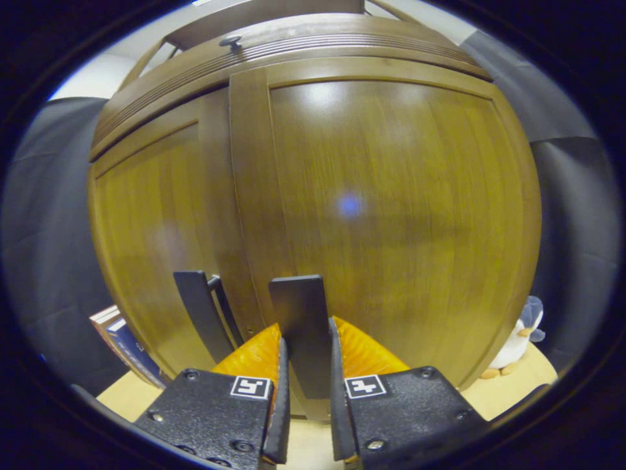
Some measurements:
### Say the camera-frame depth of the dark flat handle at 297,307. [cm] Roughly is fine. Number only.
12

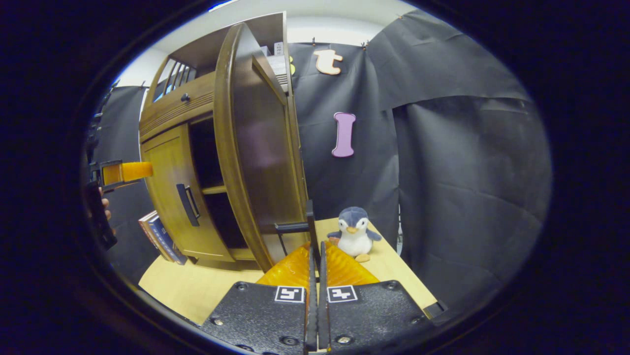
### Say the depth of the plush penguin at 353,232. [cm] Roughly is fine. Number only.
47

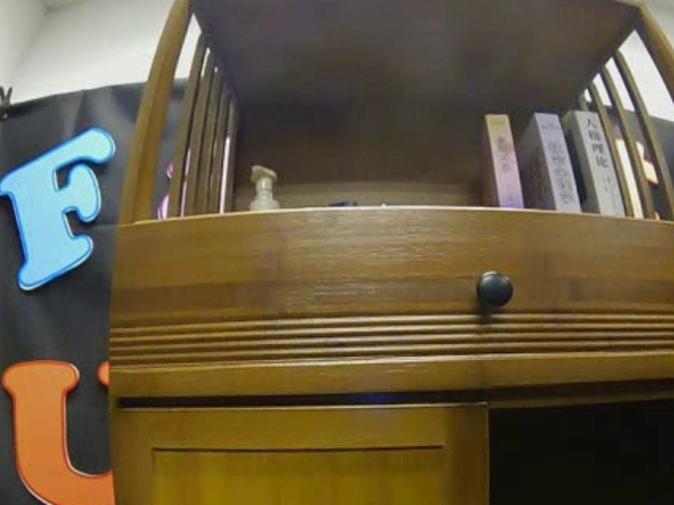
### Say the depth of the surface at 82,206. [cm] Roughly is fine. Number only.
84

